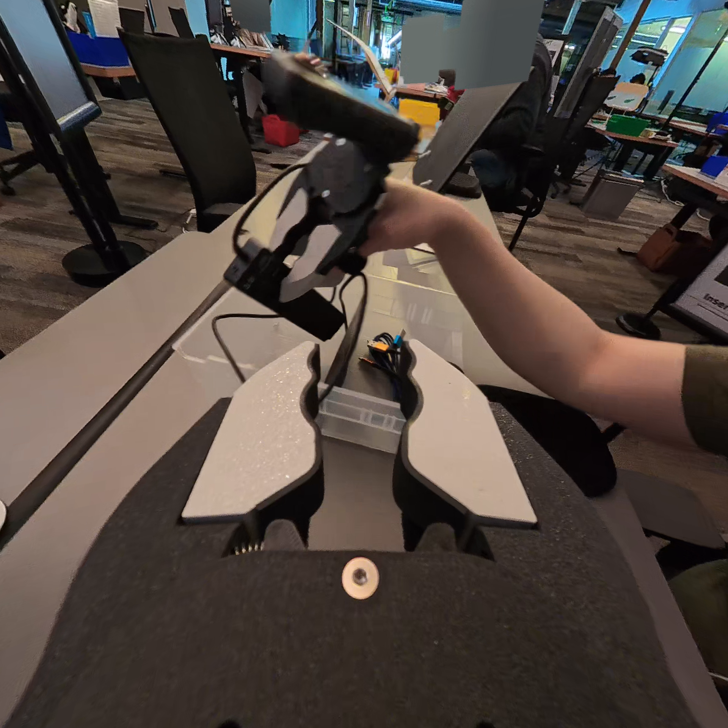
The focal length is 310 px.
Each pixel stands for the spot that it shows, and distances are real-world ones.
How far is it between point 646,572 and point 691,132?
19.399 ft

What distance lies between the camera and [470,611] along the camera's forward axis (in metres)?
0.046

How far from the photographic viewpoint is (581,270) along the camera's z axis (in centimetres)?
243.5

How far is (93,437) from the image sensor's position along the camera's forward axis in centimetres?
31.7

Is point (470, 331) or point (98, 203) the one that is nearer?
point (470, 331)

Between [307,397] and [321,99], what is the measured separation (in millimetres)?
192

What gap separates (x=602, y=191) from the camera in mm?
3338

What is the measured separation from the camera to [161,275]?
53.0 cm

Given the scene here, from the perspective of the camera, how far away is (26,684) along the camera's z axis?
7.80 inches

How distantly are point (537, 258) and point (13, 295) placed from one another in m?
3.294

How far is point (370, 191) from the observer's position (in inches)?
9.43

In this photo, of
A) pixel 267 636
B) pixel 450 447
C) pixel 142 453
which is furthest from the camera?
pixel 142 453

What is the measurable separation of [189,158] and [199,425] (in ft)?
4.070

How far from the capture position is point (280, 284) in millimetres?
291

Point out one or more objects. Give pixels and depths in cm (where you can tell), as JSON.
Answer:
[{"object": "hub", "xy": [283, 293], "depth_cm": 29.3}, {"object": "clear plastic bin", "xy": [360, 419]}]

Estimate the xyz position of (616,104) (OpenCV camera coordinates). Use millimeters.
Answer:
(3053, -3144, 3695)

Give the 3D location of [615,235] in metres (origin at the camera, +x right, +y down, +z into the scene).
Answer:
(2.566, -1.313, 3.116)

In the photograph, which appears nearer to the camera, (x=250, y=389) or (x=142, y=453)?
(x=250, y=389)
